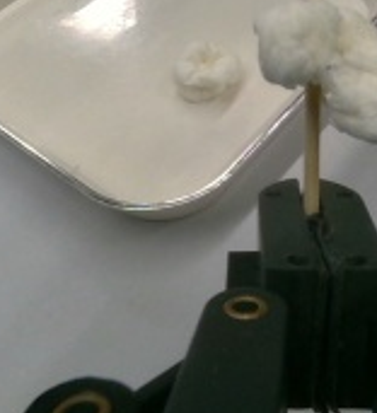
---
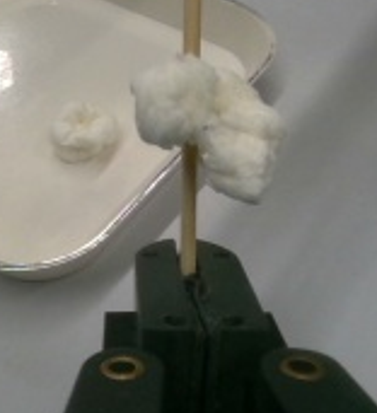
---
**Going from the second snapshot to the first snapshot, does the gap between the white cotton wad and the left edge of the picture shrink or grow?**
grow

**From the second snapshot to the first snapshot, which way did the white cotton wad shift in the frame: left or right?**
right

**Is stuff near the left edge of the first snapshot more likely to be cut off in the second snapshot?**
yes

